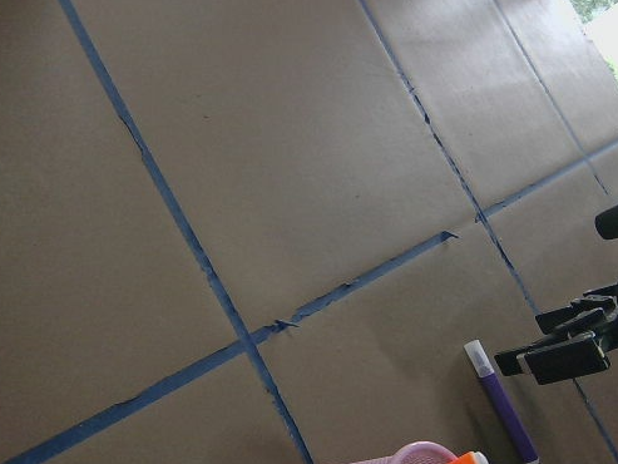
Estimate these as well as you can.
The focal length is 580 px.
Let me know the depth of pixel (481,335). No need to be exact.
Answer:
Estimated at 0.61 m.
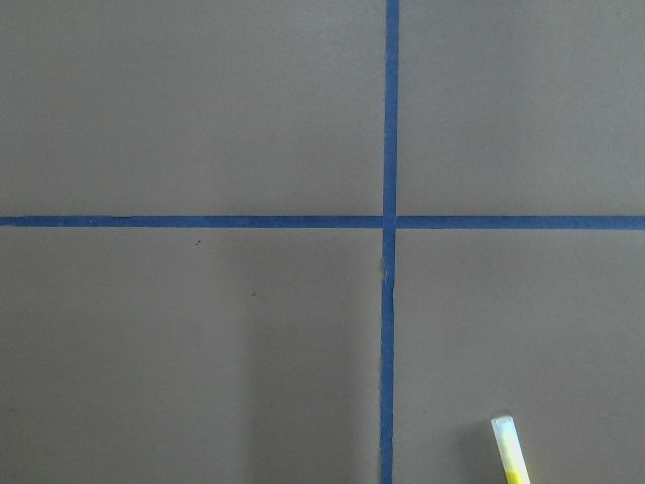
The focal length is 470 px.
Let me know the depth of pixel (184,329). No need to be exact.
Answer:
Estimated at 0.39 m.
